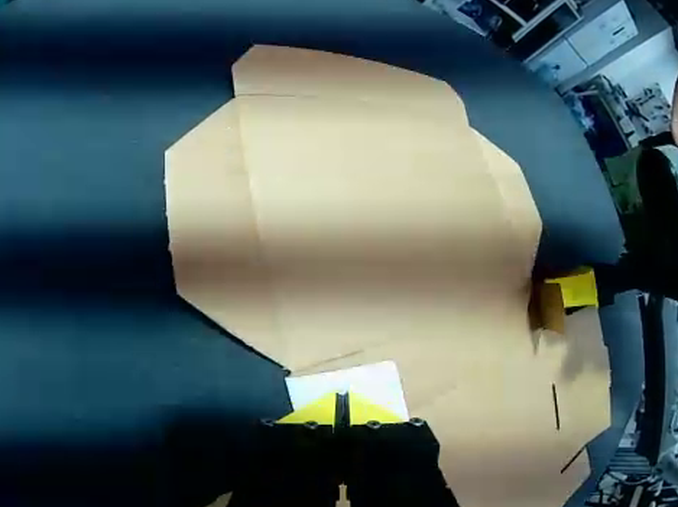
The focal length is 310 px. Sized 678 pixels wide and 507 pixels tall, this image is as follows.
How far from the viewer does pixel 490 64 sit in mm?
326

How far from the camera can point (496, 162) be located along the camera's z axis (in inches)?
8.60

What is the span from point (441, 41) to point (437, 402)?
14.35 inches

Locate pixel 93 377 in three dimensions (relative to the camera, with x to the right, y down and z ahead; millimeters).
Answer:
(-94, 44, 81)

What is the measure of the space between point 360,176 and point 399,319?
75mm

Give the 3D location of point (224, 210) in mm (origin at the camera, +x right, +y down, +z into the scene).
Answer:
(-47, -19, 120)

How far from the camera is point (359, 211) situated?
148mm

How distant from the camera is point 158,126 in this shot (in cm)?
12.1

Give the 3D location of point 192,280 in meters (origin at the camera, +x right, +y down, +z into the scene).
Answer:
(-0.055, 0.010, 0.106)

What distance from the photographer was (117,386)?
0.276ft

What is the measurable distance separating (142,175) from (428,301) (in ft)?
0.49

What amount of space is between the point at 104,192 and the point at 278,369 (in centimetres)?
10.8

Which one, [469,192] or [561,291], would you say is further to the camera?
[469,192]

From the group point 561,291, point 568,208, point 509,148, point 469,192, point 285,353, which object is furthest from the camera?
point 568,208

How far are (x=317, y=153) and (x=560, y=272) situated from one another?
233 millimetres

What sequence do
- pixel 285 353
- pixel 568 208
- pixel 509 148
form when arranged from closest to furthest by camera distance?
pixel 285 353 < pixel 509 148 < pixel 568 208

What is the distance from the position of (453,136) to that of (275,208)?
0.15 meters

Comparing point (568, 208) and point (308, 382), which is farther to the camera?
point (568, 208)

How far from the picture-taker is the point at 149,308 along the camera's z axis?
99 millimetres

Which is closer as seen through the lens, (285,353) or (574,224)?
(285,353)

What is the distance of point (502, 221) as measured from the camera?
19.8cm

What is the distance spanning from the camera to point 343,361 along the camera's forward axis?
0.12 meters

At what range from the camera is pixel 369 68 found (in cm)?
19.2
